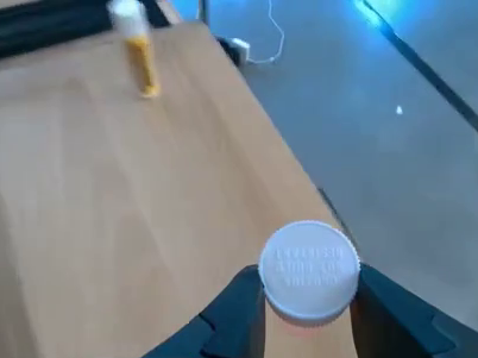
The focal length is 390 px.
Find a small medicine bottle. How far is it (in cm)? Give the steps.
Pixel: (309, 272)
Endpoints: (309, 220), (309, 326)
Size in the image = 326 - 220 = 106 px
True size ≈ 2.7 cm
Distance = focal length × true size / size in the image = 390 × 2.7 / 106 = 9.9 cm
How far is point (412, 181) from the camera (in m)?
1.496
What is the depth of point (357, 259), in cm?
9.8
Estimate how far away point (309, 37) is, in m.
1.809
